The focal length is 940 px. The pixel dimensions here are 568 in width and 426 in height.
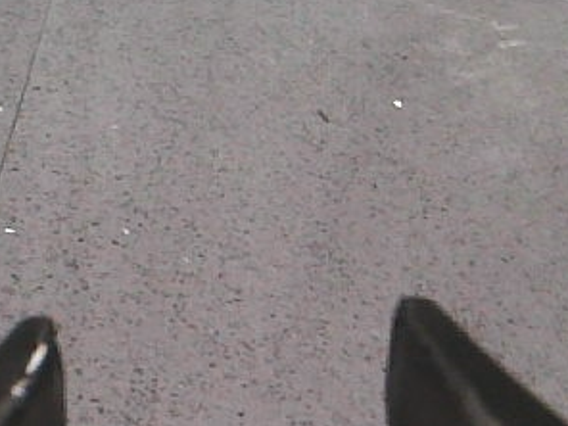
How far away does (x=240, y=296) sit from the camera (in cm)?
43.4

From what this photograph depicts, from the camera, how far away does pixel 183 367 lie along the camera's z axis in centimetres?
39.9

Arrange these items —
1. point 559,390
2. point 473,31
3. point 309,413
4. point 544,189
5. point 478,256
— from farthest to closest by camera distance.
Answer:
point 473,31 → point 544,189 → point 478,256 → point 559,390 → point 309,413

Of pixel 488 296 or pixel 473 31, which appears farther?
pixel 473 31

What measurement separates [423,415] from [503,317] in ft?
1.274

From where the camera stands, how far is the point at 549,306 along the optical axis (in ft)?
1.586

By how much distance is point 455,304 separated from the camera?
18.34 inches

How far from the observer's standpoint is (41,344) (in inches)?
4.02

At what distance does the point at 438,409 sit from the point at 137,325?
326mm

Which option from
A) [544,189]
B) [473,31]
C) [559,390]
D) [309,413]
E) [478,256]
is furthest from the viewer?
[473,31]

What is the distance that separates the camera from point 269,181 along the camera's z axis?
19.32 inches

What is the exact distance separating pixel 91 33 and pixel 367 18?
0.631ft

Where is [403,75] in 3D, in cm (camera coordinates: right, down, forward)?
(7.5, -8.6, 59.0)

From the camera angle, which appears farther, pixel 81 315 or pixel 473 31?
pixel 473 31

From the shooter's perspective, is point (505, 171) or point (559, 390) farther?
point (505, 171)

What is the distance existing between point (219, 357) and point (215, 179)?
10.7cm

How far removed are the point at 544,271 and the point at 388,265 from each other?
0.279 ft

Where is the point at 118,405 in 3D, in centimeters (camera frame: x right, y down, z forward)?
(-6.6, 7.5, 37.8)

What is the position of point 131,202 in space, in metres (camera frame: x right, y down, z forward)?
(-0.074, -0.005, 0.455)

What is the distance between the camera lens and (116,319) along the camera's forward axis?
0.406 m

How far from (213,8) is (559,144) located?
0.226 m

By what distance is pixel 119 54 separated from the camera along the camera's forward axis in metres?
0.530

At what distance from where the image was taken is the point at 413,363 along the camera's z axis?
100 mm
